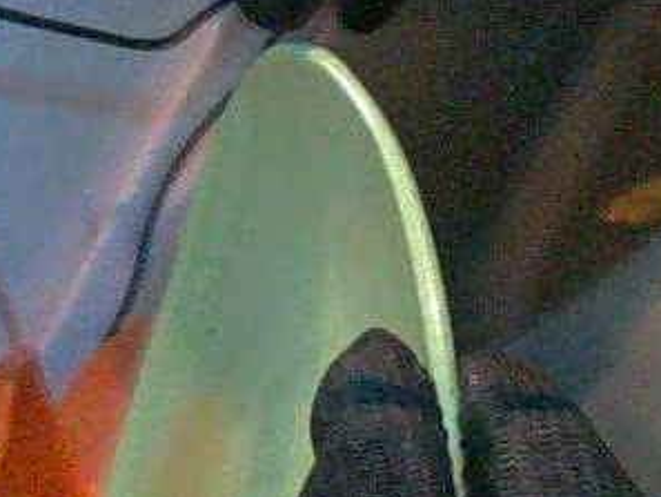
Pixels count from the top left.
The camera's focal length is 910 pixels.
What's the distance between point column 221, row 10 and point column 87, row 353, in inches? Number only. 8.7
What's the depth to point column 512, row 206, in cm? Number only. 53.0
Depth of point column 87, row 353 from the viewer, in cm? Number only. 53.5
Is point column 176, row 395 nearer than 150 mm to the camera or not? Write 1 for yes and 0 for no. 0
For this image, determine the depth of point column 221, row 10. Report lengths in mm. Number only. 561
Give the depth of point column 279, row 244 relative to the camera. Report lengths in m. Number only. 0.198
